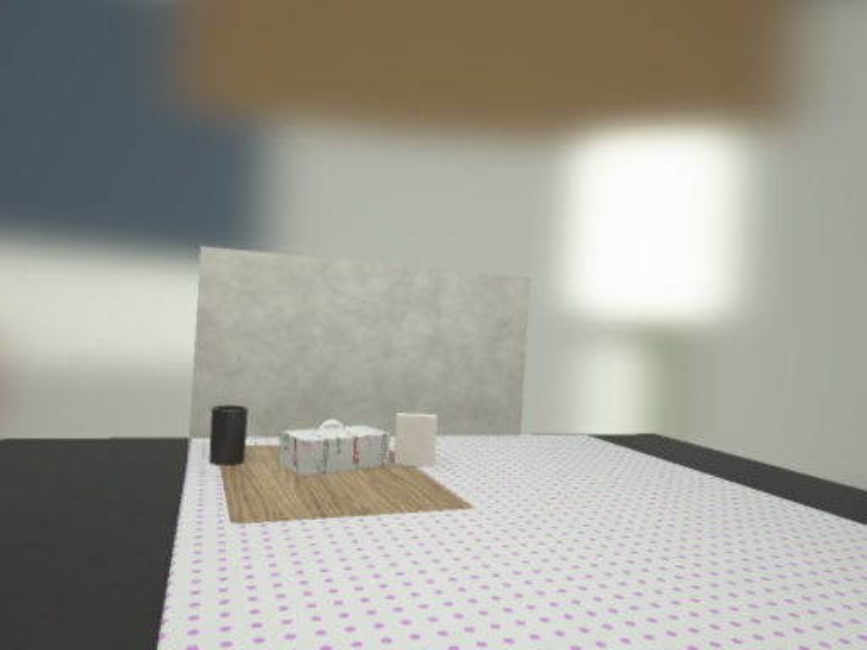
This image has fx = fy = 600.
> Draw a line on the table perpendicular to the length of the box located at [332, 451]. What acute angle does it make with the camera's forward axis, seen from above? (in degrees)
41°
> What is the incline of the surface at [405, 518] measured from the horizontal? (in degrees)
0°
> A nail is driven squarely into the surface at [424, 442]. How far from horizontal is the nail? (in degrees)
0°
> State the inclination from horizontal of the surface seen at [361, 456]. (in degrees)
90°
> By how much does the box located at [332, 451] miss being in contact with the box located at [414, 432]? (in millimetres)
9 mm
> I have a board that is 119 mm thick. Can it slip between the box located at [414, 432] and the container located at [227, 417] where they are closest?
Yes
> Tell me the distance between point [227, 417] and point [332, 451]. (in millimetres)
153 mm
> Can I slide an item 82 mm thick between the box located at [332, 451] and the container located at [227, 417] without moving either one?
No
